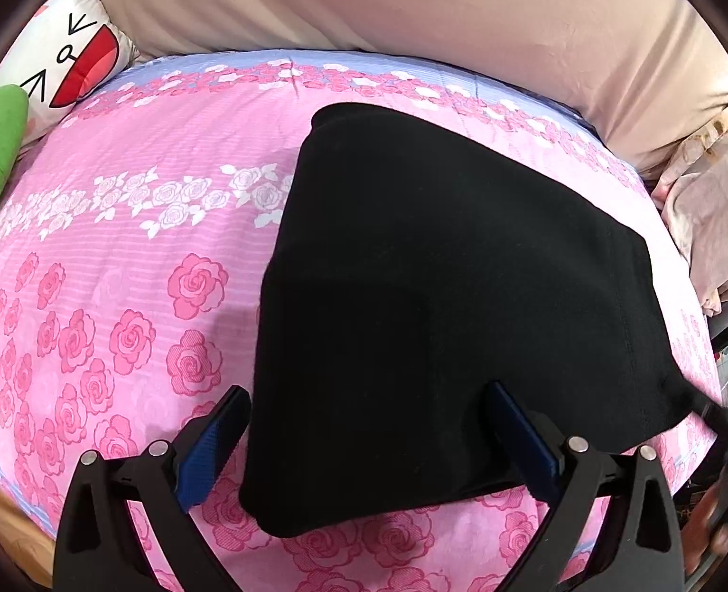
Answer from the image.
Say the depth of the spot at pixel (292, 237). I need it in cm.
12.7 centimeters
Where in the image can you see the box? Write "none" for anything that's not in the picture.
none
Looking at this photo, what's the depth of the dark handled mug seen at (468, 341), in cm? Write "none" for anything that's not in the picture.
none
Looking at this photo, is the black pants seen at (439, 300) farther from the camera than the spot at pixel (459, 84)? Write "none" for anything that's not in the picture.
no
